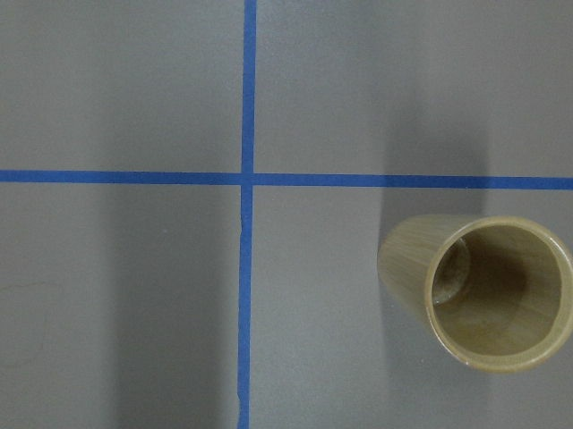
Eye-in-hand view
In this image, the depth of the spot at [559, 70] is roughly 339 mm.
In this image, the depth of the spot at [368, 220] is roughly 344 mm.
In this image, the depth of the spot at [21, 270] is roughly 347 mm.
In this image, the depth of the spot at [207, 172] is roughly 344 mm.
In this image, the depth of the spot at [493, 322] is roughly 276 mm.
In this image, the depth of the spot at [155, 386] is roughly 349 mm.
